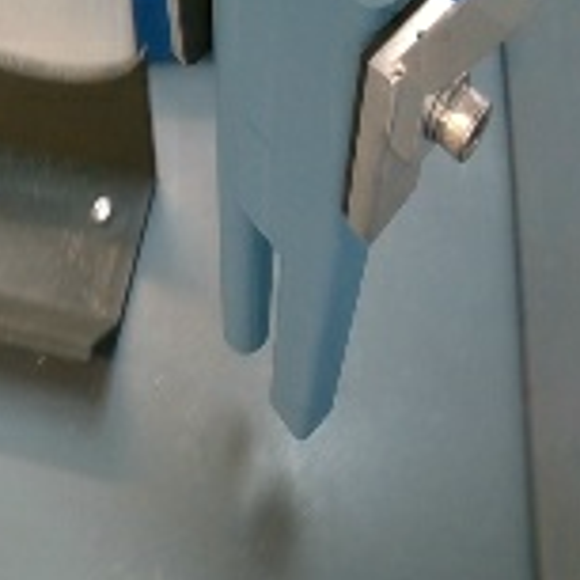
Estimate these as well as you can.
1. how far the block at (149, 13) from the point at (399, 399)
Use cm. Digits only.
22.2
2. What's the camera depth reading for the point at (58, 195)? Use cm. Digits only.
31.8
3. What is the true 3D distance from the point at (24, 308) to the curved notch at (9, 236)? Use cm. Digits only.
4.6
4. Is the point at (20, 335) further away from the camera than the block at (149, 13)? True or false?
false
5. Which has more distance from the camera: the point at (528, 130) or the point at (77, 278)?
point at (528, 130)
